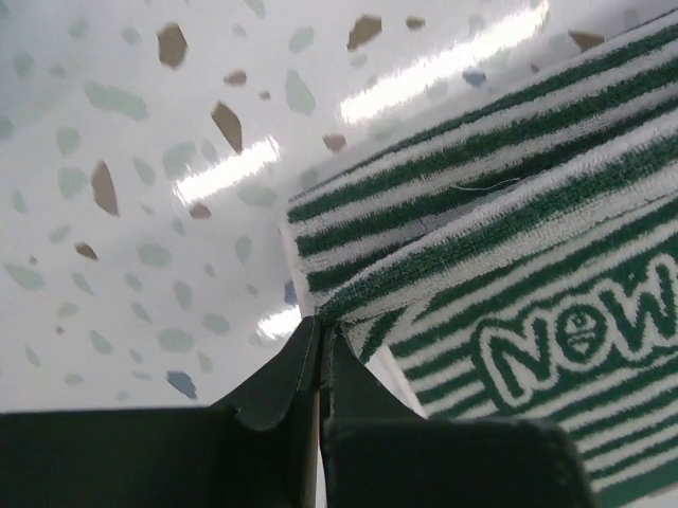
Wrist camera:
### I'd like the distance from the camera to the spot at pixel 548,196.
157 mm

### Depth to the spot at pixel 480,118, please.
197 mm

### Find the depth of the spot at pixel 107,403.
244 mm

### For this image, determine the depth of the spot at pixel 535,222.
158 mm

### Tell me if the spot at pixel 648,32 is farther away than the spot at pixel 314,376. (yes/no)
yes

